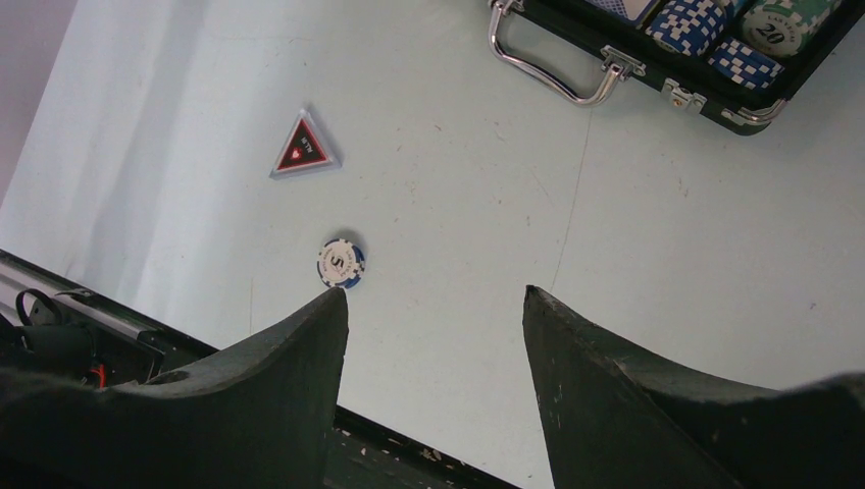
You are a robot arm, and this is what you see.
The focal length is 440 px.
Does the white-and-blue poker chip seen at (x=341, y=267) lie closer than 51 centimetres to the tips of the claw?
[A] Yes [B] No
Answer: [A]
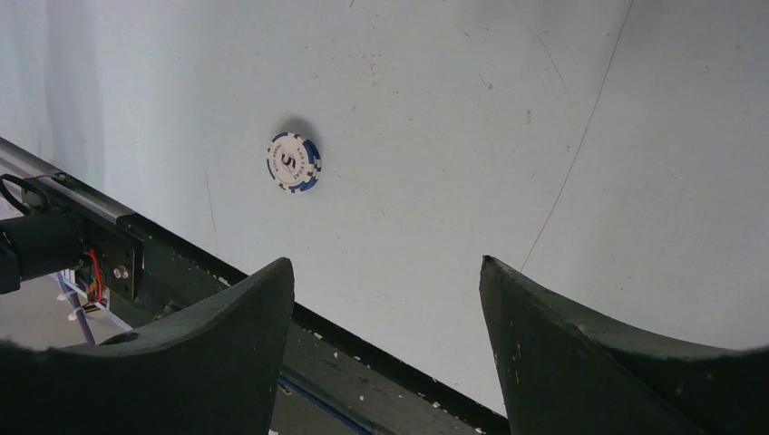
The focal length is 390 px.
Does the white-and-blue poker chip lie closer than 10 centimetres to the tips of the claw?
[A] No [B] Yes
Answer: [A]
